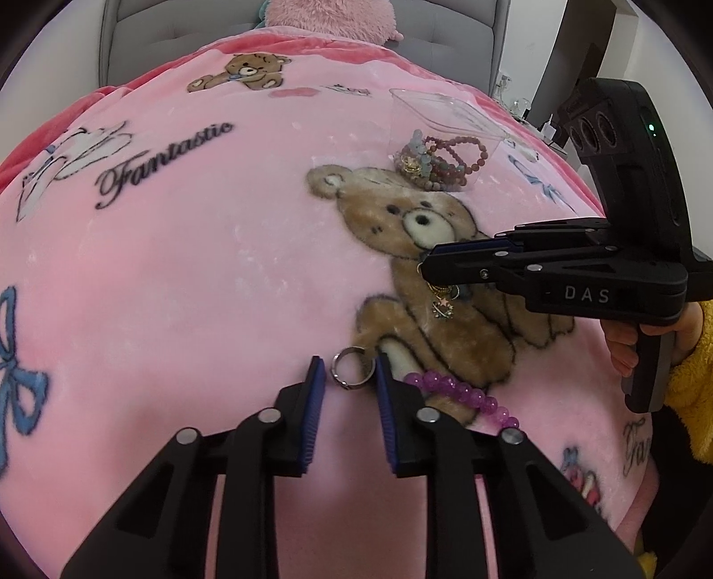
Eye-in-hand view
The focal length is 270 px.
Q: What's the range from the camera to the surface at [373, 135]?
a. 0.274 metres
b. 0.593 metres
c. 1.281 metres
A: a
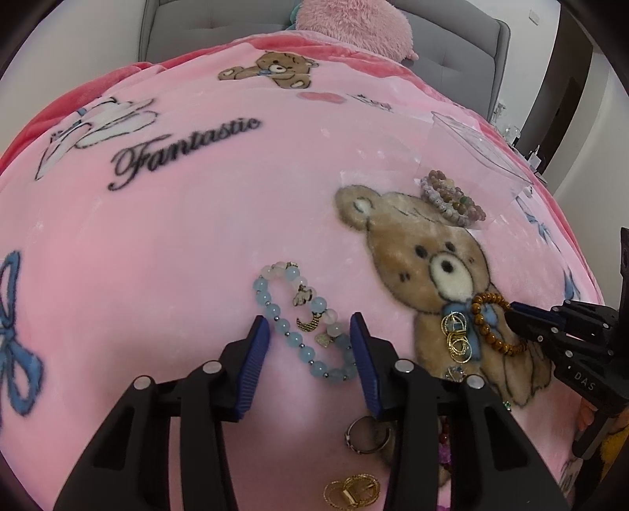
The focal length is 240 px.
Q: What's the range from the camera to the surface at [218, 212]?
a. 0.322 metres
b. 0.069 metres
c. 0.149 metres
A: c
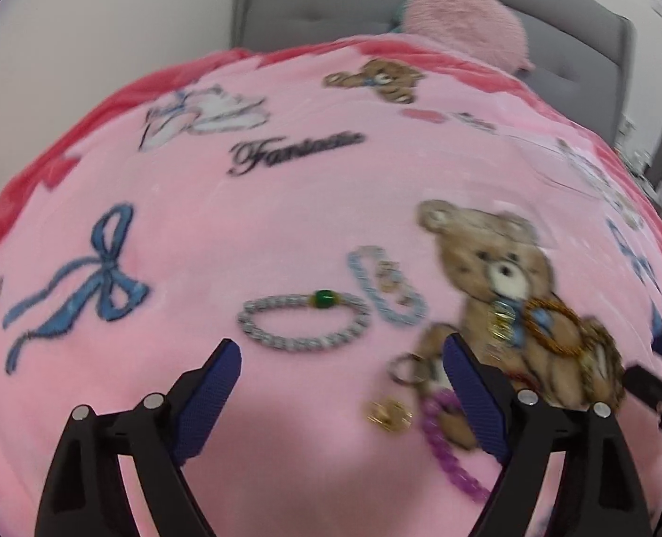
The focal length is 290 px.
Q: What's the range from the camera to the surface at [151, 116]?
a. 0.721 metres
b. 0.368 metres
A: b
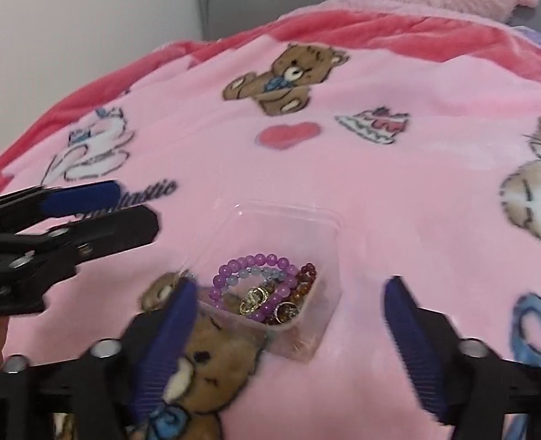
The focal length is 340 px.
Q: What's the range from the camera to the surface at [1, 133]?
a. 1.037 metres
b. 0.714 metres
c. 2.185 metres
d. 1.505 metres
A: b
